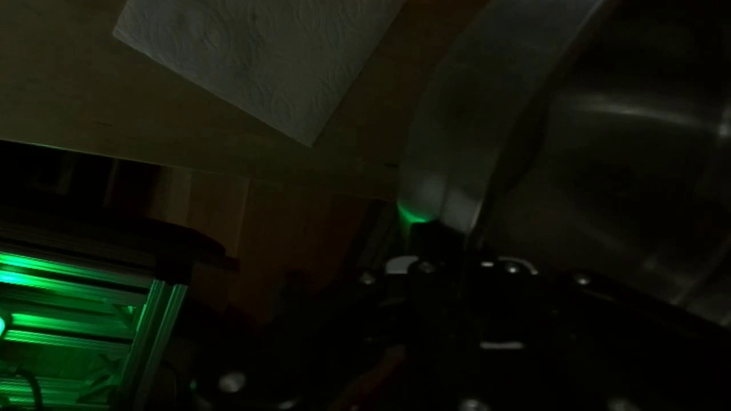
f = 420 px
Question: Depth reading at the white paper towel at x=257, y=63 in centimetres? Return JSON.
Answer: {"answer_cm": 35.6}

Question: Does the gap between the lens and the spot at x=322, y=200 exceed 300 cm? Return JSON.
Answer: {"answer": false}

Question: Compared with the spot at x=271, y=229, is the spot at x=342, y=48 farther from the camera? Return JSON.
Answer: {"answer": false}

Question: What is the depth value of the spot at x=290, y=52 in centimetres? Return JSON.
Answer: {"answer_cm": 36.0}

